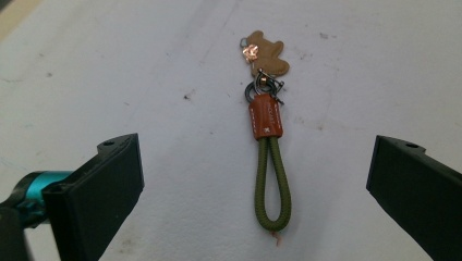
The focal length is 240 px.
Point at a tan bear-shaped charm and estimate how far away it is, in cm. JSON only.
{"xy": [262, 51], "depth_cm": 23.0}
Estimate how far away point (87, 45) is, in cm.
26.4
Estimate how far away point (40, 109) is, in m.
0.230
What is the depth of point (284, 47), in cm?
23.4
